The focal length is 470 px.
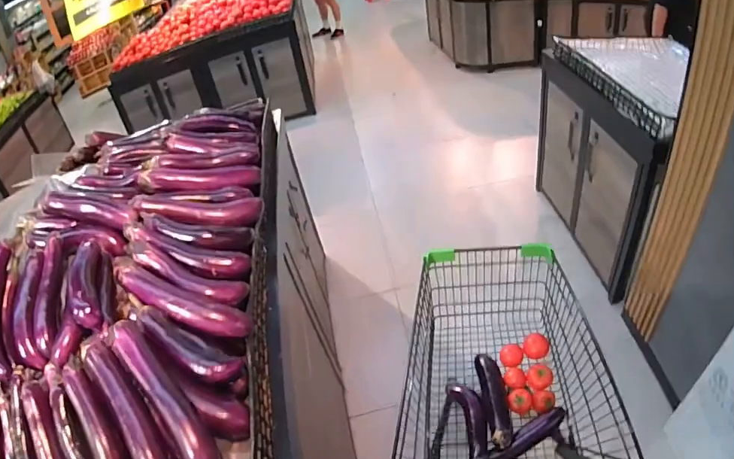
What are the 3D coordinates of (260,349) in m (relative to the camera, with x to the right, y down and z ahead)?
(-0.223, 0.238, 0.909)

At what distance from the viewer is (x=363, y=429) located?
1.615 m

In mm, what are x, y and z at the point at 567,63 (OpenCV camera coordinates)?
(803, -725, 1728)

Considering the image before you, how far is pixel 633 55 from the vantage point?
71.37 inches

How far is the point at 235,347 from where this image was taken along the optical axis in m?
0.833

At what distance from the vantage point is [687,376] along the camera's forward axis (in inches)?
49.20

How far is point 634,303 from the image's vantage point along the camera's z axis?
1.573m

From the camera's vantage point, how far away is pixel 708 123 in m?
0.980

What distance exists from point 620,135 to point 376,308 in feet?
4.084

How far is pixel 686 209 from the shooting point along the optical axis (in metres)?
1.170

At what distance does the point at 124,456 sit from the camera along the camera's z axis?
64.0 centimetres

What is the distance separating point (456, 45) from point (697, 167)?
2709 mm

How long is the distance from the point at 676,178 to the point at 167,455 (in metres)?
1.502

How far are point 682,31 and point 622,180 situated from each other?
3.441 feet

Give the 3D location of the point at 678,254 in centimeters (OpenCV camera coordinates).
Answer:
(99.9, 4.7, 125.4)

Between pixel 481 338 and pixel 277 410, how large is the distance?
2.125ft

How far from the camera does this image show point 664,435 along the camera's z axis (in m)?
1.340
